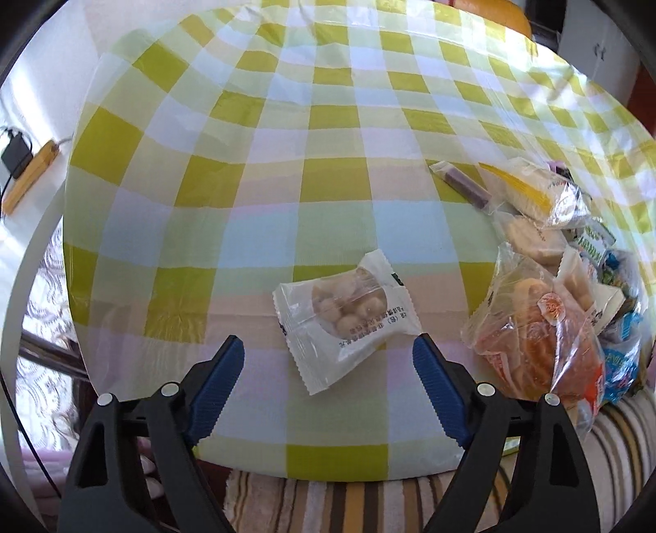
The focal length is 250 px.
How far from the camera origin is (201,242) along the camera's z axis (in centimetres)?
17.6

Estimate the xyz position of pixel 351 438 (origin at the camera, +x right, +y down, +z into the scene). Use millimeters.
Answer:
(12, 91, 116)

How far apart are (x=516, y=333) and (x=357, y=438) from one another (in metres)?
0.101

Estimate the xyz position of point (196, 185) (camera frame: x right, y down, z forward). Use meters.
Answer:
(-0.118, -0.077, 0.193)

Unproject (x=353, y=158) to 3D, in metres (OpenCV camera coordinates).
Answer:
(0.023, -0.105, 0.214)

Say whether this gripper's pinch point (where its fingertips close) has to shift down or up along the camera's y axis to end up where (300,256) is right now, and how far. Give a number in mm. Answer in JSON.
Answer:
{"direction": "up", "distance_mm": 46}

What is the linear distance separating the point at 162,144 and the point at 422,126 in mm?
272

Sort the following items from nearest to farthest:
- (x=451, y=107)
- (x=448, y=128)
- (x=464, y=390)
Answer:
(x=464, y=390), (x=448, y=128), (x=451, y=107)

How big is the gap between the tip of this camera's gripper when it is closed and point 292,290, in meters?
0.033

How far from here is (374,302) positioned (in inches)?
5.08

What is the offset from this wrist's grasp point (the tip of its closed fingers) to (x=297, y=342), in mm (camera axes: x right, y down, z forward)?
(-17, 3, 3)

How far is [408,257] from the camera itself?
16.4cm

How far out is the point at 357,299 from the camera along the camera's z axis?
0.131m

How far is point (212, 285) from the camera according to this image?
16.1 cm

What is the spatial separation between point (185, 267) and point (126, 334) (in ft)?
0.241

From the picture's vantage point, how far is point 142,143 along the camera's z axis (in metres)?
0.154

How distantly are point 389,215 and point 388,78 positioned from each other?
0.896 feet

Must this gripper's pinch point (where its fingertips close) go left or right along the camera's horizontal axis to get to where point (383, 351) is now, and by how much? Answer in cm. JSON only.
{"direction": "right", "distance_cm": 3.2}

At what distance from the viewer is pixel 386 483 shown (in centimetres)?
10.5

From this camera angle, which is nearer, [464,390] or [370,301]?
[464,390]

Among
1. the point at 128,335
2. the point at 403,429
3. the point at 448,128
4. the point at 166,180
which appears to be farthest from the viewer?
the point at 448,128

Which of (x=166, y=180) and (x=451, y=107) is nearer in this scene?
(x=166, y=180)

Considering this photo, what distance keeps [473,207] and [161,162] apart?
10.80 inches

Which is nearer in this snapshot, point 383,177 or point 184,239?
point 184,239

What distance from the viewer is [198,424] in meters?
0.062

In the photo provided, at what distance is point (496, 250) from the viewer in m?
0.163

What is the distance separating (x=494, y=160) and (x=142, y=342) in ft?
1.208
